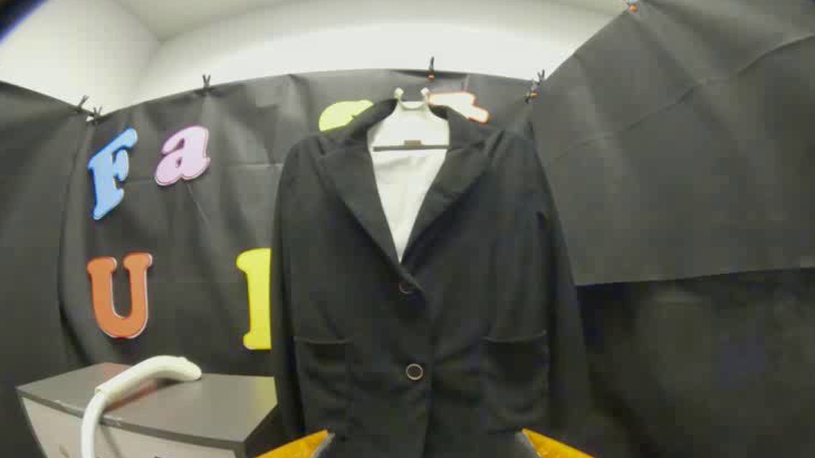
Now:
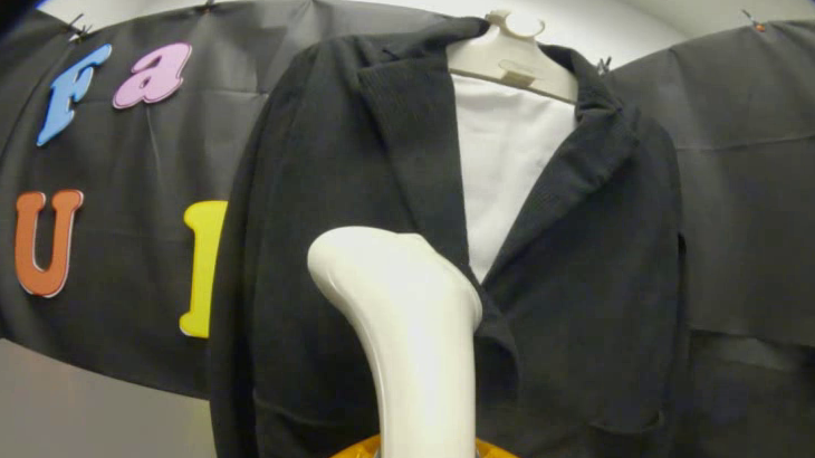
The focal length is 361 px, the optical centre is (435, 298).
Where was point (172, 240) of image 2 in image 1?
[230, 282]
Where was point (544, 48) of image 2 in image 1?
[433, 109]
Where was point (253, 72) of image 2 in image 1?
[263, 146]
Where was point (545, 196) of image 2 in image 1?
[424, 212]
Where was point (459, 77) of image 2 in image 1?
[376, 152]
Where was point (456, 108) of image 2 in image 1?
[375, 174]
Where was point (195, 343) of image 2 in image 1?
[258, 353]
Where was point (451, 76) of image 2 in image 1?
[371, 153]
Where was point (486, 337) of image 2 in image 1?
[402, 287]
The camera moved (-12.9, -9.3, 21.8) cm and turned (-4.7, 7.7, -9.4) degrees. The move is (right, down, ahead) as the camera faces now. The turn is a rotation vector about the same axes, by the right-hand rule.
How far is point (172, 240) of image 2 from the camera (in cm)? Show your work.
In image 1: (230, 282)
Lens distortion: too large to triangulate
Estimated depth ≈ 58.2 cm
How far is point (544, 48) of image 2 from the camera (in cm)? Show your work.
In image 1: (433, 109)
Lens distortion: too large to triangulate
Estimated depth ≈ 26.8 cm
